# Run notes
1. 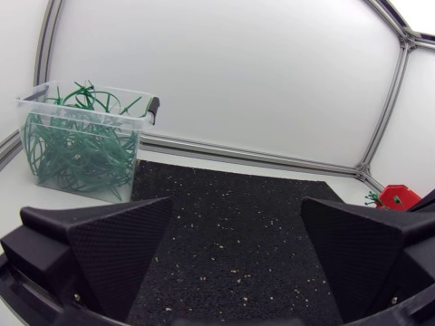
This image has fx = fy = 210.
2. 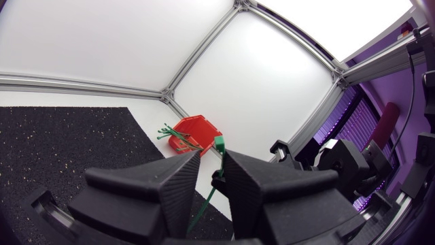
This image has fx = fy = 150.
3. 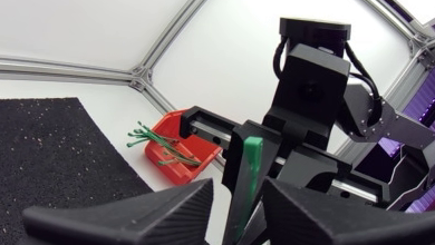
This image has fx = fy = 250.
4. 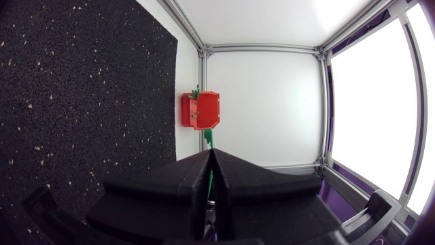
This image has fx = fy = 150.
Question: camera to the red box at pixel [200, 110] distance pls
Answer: The depth is 783 millimeters.

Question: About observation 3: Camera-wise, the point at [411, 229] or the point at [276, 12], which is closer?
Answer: The point at [411, 229].

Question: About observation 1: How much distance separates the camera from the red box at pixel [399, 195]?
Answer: 539 millimeters, roughly.

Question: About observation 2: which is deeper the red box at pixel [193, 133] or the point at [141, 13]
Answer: That would be the red box at pixel [193, 133].

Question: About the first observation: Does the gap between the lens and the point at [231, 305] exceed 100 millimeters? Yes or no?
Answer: Yes

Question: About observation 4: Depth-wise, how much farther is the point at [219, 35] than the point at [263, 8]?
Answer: Just about 257 millimeters.

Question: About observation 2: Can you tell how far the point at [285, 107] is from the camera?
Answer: I'd say 727 millimeters.

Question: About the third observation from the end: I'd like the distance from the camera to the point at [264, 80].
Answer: Depth: 761 millimeters.

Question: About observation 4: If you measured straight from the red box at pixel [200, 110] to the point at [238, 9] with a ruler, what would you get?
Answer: ~512 millimeters

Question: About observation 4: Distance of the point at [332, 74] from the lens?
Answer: 673 millimeters.

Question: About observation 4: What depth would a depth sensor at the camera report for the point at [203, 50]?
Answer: It's roughly 838 millimeters from the lens.

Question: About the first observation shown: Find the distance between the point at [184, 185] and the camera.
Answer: Roughly 449 millimeters.

